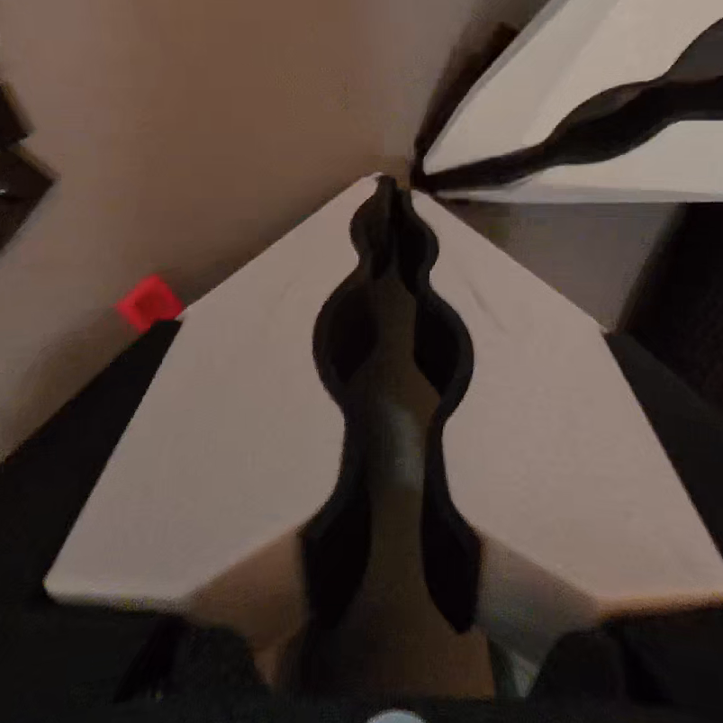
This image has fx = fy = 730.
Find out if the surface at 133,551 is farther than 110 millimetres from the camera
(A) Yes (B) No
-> B
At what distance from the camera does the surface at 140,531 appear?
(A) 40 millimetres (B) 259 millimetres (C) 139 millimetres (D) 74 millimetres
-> D
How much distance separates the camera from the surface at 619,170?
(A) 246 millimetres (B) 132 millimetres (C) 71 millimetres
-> B
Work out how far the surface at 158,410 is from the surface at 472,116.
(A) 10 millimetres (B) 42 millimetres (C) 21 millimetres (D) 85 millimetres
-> D
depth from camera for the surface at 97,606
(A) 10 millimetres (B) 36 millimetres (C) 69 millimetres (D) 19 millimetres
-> C
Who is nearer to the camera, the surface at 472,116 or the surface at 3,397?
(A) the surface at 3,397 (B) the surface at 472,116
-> A
